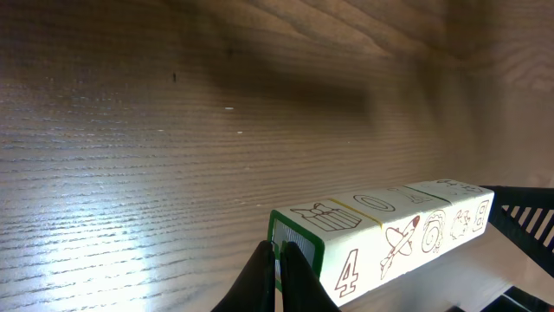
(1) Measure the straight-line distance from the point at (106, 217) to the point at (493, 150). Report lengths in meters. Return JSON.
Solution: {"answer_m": 0.507}
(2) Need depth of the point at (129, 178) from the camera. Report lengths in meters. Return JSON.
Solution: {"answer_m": 0.158}
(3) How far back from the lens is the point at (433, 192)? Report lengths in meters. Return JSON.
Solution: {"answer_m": 0.159}
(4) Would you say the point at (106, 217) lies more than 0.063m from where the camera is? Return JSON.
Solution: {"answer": true}
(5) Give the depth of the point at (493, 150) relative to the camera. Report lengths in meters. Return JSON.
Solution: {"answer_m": 0.427}
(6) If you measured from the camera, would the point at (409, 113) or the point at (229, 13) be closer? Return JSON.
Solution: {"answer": "point at (229, 13)"}
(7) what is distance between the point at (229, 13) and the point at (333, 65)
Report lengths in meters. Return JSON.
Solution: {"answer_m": 0.092}
